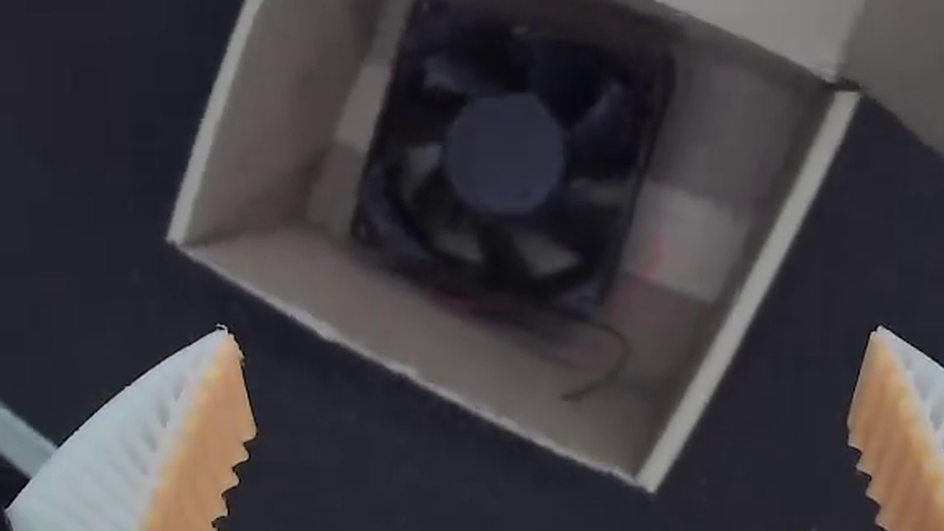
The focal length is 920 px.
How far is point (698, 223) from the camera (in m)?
0.32
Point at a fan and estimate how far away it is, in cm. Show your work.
Pixel: (509, 170)
Endpoints: (471, 297), (543, 33)
Span in pixels = √((543 − 471)² + (297 − 33)²) = 274 px
True span ≈ 9.8 cm
Distance from the camera = focal length × true span / span in pixels = 920 × 9.8 / 274 = 32.9 cm
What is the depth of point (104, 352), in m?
0.39
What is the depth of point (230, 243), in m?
0.30
